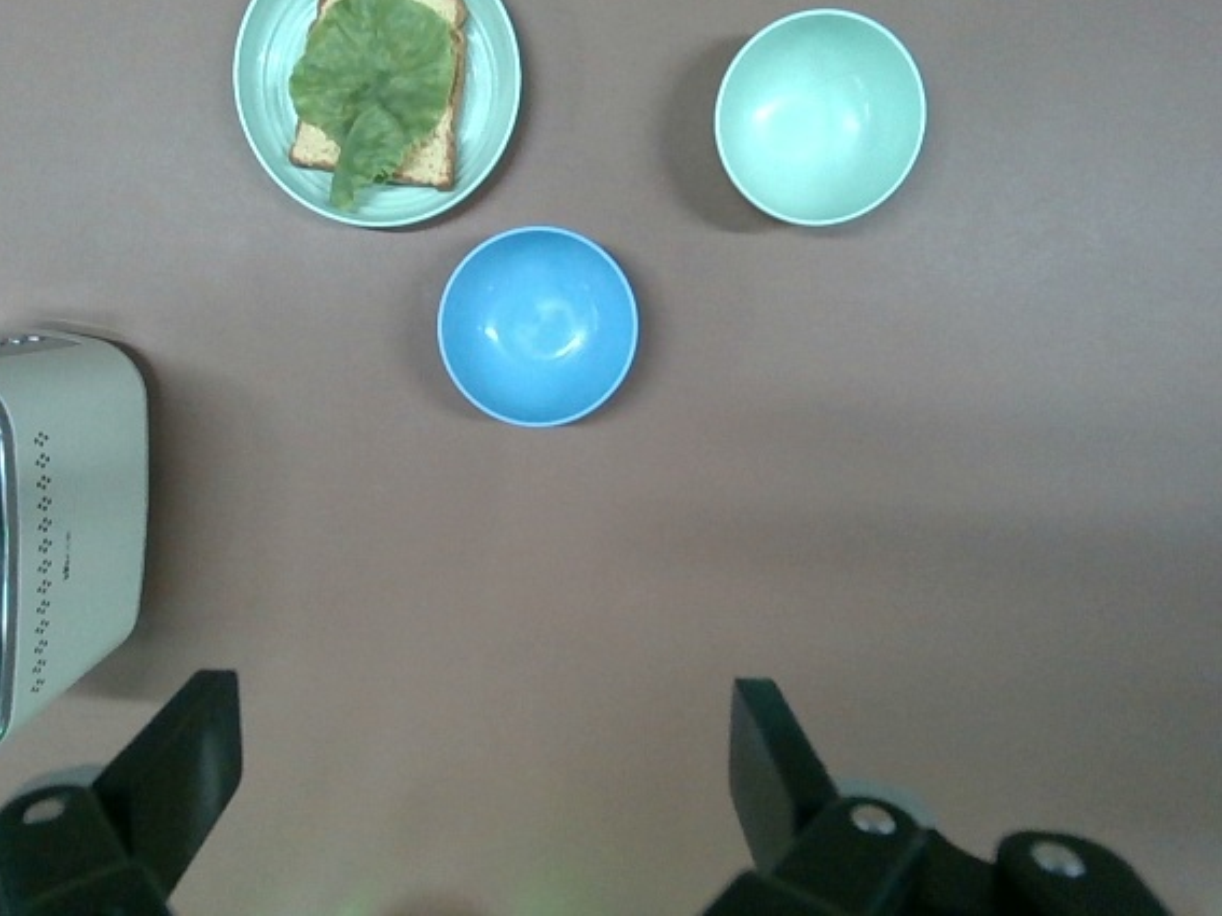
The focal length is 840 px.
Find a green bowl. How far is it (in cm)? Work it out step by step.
Location: (822, 95)
Edges: (821, 9), (821, 225)
Apparent size = 225 - 9 = 216 px
Physical size ~ 13.6 cm
Depth = focal length * physical size / apparent size = 840 * 13.6 / 216 = 52.9 cm
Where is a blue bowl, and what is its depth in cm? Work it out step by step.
Location: (539, 311)
Edges: (438, 326), (636, 326)
Apparent size = 636 - 438 = 198 px
Physical size ~ 13.7 cm
Depth = focal length * physical size / apparent size = 840 * 13.7 / 198 = 58.1 cm
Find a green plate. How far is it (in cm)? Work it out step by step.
Location: (281, 11)
Edges: (235, 76), (520, 76)
Apparent size = 520 - 235 = 285 px
Physical size ~ 19.9 cm
Depth = focal length * physical size / apparent size = 840 * 19.9 / 285 = 58.7 cm
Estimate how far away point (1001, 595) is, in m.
0.64
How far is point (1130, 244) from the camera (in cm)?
59.5
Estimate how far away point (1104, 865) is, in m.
0.09
